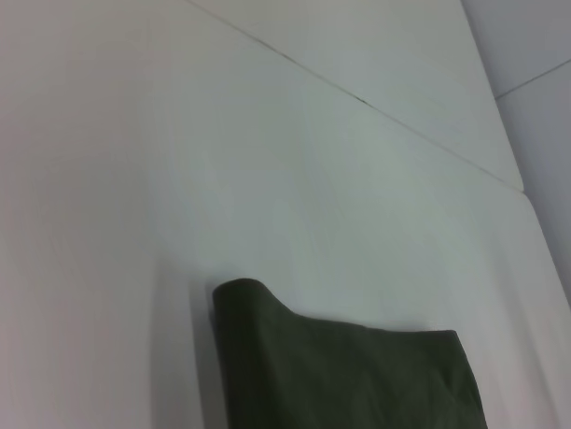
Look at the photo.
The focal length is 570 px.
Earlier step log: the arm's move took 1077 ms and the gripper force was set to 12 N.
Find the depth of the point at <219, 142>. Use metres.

roughly 0.356 metres

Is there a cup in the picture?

No, there isn't.

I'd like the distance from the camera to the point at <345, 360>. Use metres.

roughly 0.340 metres

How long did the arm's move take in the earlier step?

The arm's move took 1077 ms.

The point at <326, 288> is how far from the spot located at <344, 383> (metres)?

roughly 0.072 metres

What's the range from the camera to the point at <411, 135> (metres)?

roughly 0.609 metres

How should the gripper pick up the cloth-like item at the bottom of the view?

Pinch an edge gently and lift slowly.

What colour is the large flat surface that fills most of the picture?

The large flat surface is a pale white or light grey.

